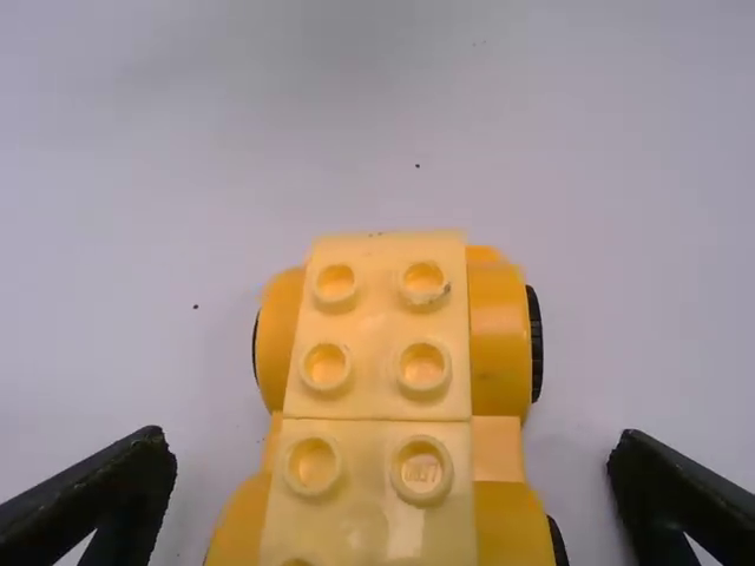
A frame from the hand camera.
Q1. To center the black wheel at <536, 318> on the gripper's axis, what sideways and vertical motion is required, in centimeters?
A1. The in-plane displacement from the gripper axis to the black wheel at <536, 318> amounts to 3.1 centimeters to the right and 2.4 centimeters up.

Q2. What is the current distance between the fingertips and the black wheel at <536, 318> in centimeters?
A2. The fingertips are 4.1 centimeters from the black wheel at <536, 318>.

